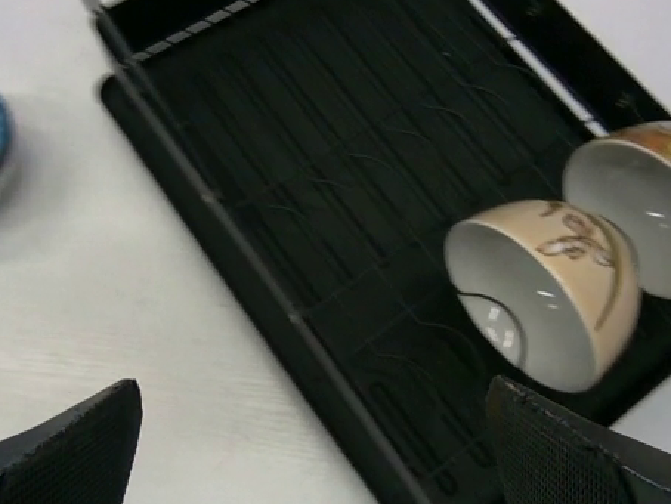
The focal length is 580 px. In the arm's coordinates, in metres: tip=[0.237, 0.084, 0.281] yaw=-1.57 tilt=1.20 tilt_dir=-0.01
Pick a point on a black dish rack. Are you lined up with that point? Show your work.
Black dish rack: pixel (322, 123)
Going straight down, the gripper lands at: (312, 457)
Error right in the picture ≈ 0.007 m
Error up in the picture ≈ 0.246 m
Picture right, in the arm's axes = (cos(yaw), sin(yaw)) = (cos(-1.57), sin(-1.57)) = (0.001, -1.000)
Picture up, in the arm's axes = (-sin(yaw), cos(yaw)) = (1.000, 0.001)
Move = error right * picture right + error up * picture up = 0.007 * (0.001, -1.000) + 0.246 * (1.000, 0.001) = (0.246, -0.007) m
New position = tip + move = (0.237, 0.084) + (0.246, -0.007) = (0.483, 0.077) m
Distance to move = sqrt(0.246^2 + (-0.007)^2) = 0.246 m
Lined up (within 0.02 m)? 0.246 >= 0.02, so no
